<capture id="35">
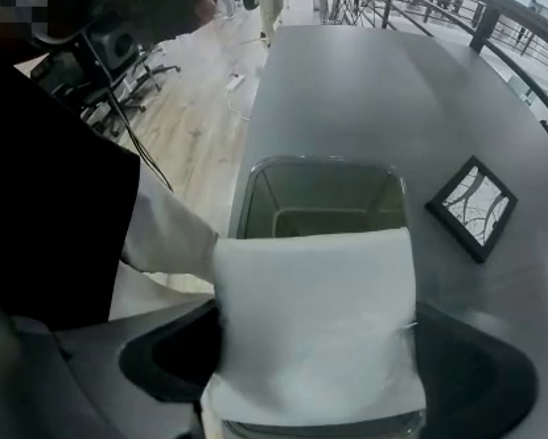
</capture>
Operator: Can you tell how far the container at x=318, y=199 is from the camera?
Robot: 0.233 m.
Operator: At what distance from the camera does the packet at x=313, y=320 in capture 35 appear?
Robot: 0.069 m.
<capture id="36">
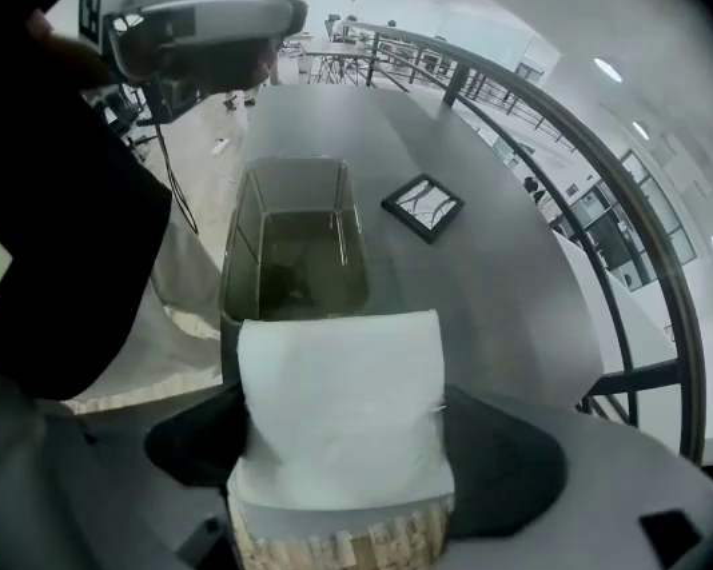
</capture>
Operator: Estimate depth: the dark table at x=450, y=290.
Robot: 0.314 m.
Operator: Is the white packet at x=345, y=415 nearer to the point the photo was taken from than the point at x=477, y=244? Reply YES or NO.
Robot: YES.
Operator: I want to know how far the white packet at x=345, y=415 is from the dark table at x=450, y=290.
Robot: 0.298 m.
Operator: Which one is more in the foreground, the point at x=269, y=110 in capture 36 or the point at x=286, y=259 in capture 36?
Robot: The point at x=286, y=259 in capture 36.
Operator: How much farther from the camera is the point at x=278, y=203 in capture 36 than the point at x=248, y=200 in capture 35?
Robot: 0.132 m.
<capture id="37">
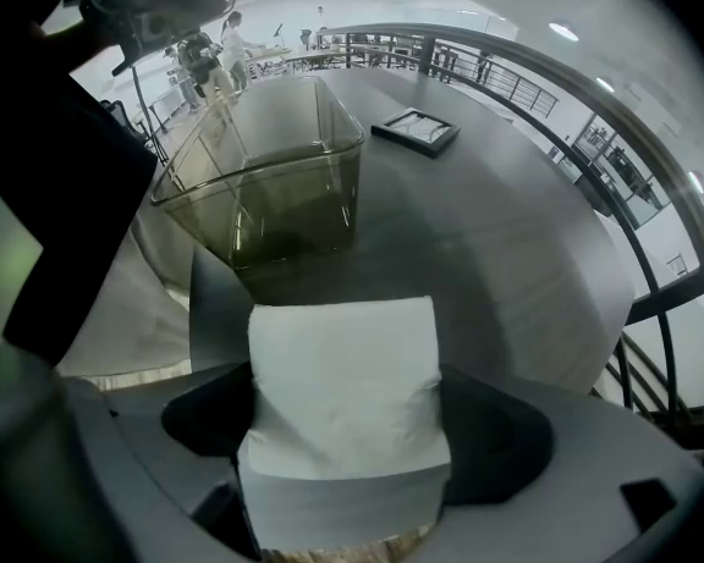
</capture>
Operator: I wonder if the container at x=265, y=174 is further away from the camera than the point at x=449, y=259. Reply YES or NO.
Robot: NO.
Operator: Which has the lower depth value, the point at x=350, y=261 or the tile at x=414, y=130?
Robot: The point at x=350, y=261.
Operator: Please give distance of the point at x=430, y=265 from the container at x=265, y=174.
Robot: 0.152 m.
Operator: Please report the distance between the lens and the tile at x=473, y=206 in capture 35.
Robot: 0.199 m.
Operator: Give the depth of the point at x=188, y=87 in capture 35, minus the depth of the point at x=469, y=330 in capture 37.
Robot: 1.867 m.
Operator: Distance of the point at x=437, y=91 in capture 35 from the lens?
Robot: 0.316 m.
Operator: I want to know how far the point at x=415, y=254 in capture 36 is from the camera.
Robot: 0.332 m.
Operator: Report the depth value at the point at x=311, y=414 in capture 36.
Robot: 0.063 m.
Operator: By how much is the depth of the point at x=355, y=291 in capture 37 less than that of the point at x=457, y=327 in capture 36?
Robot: 0.134 m.
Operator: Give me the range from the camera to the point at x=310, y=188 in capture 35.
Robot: 0.212 m.
